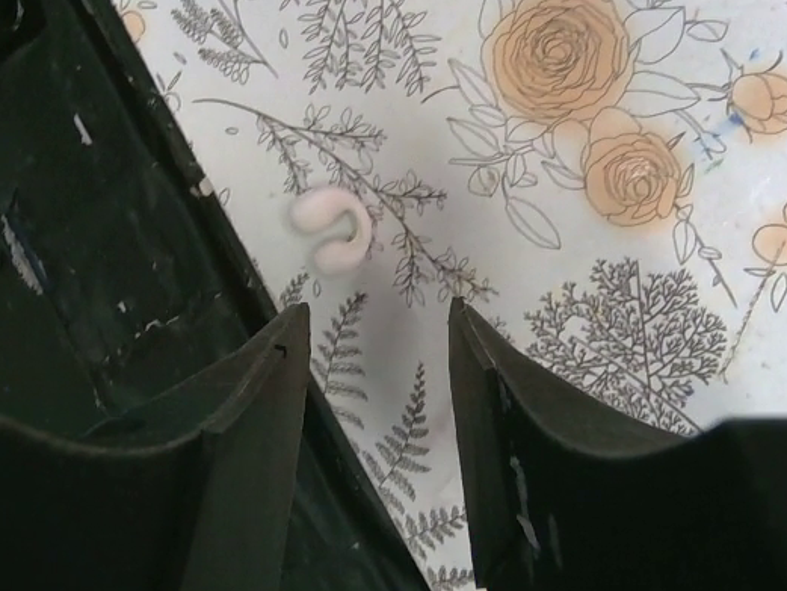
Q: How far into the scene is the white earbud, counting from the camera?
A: 18.8 cm
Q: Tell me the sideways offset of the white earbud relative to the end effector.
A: Left 2.0 cm
